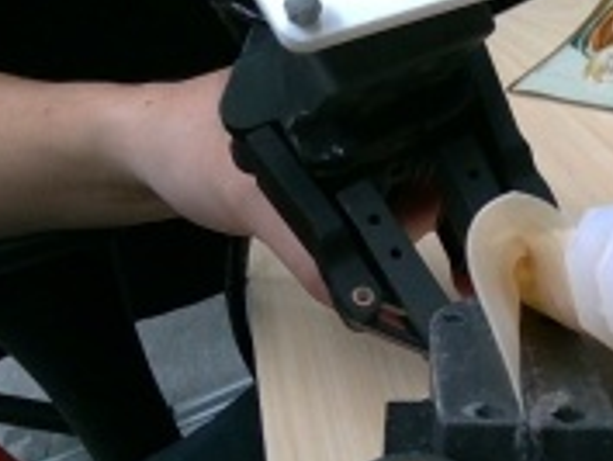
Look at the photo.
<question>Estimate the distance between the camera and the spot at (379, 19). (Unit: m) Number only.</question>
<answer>0.153</answer>
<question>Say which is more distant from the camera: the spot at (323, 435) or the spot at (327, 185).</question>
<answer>spot at (323, 435)</answer>
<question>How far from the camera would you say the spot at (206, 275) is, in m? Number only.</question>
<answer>1.271</answer>
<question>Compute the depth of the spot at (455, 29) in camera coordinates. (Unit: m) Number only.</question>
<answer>0.189</answer>
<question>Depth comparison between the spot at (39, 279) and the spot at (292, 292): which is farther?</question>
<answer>spot at (39, 279)</answer>
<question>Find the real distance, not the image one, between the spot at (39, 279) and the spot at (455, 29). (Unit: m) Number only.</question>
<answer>0.325</answer>
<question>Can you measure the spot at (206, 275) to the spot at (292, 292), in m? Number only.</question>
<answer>0.920</answer>
